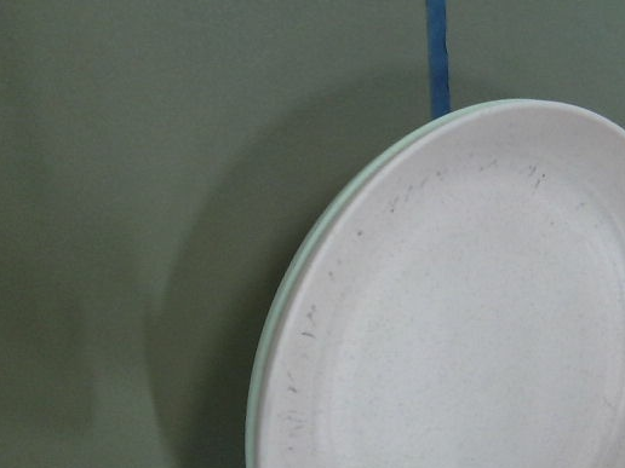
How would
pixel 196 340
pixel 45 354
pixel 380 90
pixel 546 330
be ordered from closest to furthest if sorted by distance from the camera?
1. pixel 45 354
2. pixel 196 340
3. pixel 380 90
4. pixel 546 330

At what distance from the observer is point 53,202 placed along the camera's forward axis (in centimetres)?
16.7

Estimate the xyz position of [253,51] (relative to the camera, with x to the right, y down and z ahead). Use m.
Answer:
(-0.020, -0.062, 0.191)

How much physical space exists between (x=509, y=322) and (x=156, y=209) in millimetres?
150

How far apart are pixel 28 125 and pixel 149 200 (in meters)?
0.042

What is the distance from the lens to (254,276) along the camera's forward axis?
0.199m

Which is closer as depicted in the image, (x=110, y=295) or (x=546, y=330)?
(x=110, y=295)

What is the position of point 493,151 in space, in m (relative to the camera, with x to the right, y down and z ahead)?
(0.067, -0.030, 0.211)

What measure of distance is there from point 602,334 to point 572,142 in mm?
96

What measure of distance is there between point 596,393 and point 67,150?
0.247m

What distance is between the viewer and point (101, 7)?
168 millimetres

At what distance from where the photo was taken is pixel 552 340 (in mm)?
250

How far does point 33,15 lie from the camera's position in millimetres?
159

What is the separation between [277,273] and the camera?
0.666 ft

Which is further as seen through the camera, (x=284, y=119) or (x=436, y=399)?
(x=436, y=399)

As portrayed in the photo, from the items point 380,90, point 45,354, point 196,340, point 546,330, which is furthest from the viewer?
point 546,330

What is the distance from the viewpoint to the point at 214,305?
0.194 m

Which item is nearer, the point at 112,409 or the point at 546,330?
the point at 112,409

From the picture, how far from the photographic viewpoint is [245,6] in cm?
18.8

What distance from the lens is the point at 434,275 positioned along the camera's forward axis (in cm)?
21.8

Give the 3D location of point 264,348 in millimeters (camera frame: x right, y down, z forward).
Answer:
(-15, 35, 173)

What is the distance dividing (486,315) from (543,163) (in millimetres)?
64

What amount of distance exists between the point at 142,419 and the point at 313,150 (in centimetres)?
11.0
